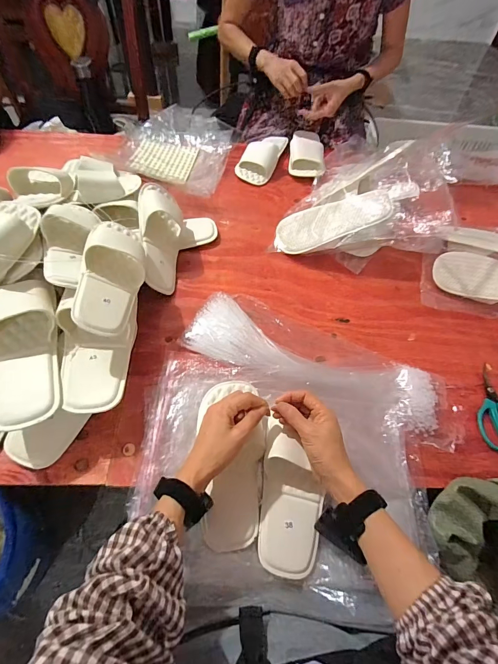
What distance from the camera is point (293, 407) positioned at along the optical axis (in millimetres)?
455

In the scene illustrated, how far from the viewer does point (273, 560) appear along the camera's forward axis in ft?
1.40

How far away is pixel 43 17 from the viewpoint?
3.139 ft

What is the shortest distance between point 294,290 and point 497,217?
62.1cm

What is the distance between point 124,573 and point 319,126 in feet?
3.67

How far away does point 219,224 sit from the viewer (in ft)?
2.53

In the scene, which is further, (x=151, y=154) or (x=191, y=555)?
(x=151, y=154)

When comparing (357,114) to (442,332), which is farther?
(357,114)

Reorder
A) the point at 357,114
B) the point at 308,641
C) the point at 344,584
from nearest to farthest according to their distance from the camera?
the point at 308,641 < the point at 344,584 < the point at 357,114

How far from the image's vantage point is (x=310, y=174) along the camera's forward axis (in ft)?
2.82

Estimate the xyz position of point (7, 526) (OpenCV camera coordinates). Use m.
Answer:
(-0.472, 0.380, 0.656)

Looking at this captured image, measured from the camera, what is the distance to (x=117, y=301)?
509 mm

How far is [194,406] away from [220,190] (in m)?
0.55

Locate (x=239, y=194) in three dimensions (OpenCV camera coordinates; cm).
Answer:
(-2.5, -33.9, 83.0)

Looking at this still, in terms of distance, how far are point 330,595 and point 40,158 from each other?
3.617 feet

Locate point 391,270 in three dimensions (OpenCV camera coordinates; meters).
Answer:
(0.306, -0.131, 0.718)

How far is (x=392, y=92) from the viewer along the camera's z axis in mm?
2210

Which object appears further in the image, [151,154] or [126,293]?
[151,154]

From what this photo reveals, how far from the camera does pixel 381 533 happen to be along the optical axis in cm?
36.1

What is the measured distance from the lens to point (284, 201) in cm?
83.2

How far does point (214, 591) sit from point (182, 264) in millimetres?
547

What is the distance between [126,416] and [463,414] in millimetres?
546

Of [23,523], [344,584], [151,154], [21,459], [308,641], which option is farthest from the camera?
[151,154]
